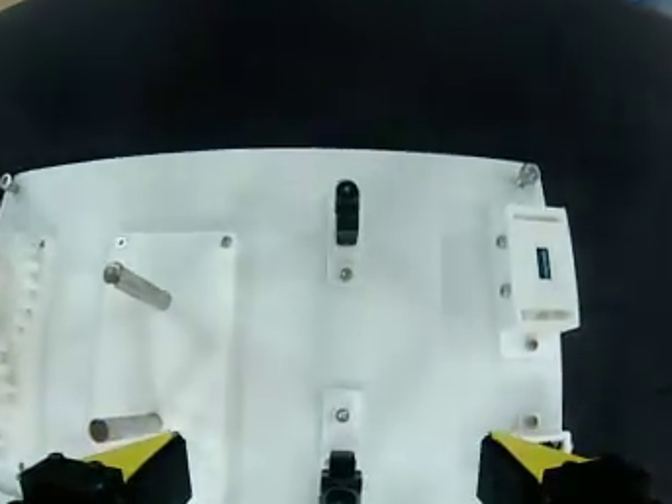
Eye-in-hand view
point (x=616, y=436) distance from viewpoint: 140 mm
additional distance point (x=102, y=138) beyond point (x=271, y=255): 33 mm
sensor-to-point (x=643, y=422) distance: 141 mm
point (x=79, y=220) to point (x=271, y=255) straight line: 102 mm
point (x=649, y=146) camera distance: 192 mm
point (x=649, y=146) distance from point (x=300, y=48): 213 mm
